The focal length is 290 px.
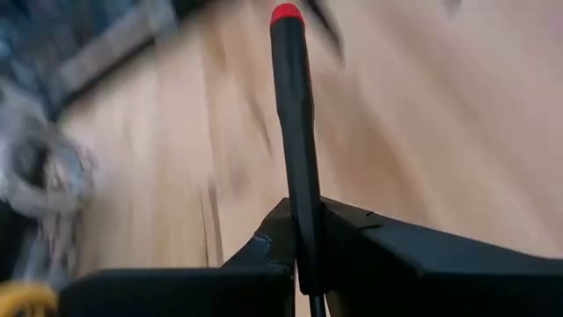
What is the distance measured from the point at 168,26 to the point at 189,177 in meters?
0.314

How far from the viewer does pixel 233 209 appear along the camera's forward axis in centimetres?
27.2

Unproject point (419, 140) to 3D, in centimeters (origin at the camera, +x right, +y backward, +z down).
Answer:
(10.3, -21.7, -1.6)

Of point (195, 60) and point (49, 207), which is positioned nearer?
point (49, 207)

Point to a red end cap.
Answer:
[286, 12]

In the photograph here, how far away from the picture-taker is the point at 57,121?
1.873 ft

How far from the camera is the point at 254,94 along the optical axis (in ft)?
1.075

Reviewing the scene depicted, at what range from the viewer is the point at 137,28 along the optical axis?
51.8cm

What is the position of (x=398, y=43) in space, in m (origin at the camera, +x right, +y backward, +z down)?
(0.108, -0.265, -0.110)

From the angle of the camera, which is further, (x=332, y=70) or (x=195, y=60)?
(x=195, y=60)

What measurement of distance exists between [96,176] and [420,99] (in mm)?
431

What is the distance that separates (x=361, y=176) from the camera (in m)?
0.226

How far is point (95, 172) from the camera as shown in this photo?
42.0 cm

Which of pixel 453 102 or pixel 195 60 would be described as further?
pixel 195 60

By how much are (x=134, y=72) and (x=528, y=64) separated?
1.778ft

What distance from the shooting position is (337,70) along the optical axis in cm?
28.6

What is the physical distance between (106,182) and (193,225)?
19.4 cm

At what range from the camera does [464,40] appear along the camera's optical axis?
0.236 metres
